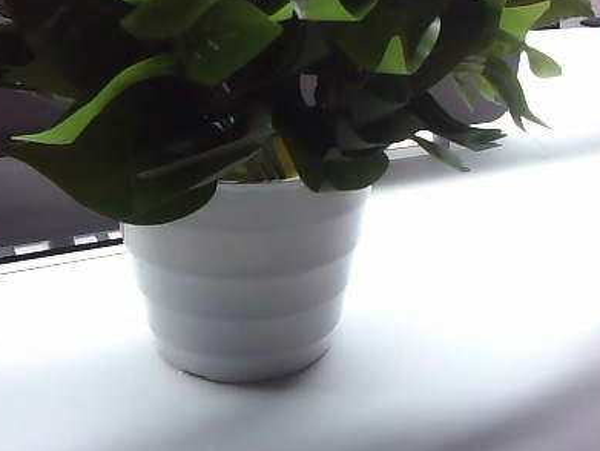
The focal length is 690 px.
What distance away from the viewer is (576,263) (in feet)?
1.84

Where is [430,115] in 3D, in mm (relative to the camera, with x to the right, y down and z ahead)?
(60, -50, 317)

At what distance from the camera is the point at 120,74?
24.5 cm

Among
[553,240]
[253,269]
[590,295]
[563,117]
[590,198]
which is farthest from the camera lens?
[563,117]

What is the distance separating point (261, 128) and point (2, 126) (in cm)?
42.8

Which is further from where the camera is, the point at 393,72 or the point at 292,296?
the point at 292,296

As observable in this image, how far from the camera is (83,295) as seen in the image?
507mm

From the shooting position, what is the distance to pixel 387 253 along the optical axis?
575 millimetres

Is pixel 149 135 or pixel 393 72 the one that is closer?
pixel 393 72

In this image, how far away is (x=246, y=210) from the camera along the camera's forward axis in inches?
13.59

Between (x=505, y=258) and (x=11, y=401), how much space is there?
1.241 ft

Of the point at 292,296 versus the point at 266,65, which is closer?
the point at 266,65

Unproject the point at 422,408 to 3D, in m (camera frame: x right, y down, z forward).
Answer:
(0.069, 0.103, 0.386)

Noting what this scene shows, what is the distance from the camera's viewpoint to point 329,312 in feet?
1.35

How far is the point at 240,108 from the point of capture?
292mm

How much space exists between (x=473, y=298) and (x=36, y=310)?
1.010ft

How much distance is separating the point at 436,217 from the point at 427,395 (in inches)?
10.89

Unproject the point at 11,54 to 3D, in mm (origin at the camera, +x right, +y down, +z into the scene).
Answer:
(-114, -67, 284)

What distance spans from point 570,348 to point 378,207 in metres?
0.26

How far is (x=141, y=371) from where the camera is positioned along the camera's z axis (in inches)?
16.53

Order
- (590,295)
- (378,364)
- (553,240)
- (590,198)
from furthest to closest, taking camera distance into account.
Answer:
(590,198)
(553,240)
(590,295)
(378,364)

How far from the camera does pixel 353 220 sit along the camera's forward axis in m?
0.38

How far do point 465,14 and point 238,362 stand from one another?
0.23 metres
